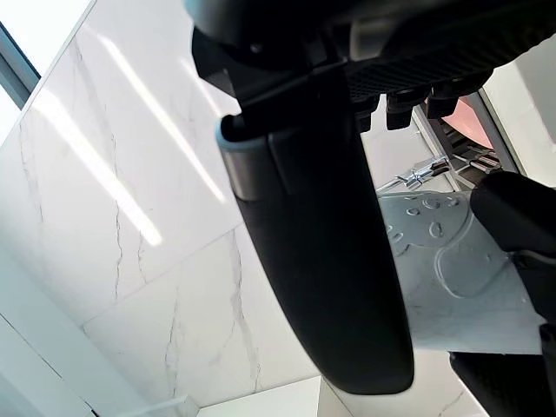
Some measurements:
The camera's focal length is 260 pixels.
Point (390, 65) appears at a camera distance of 5.7 centimetres.
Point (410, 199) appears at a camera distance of 10.1 centimetres.
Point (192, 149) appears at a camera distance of 68.9 centimetres.
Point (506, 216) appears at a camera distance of 7.7 centimetres.
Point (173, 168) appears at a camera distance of 71.4 centimetres.
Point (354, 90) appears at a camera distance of 7.1 centimetres.
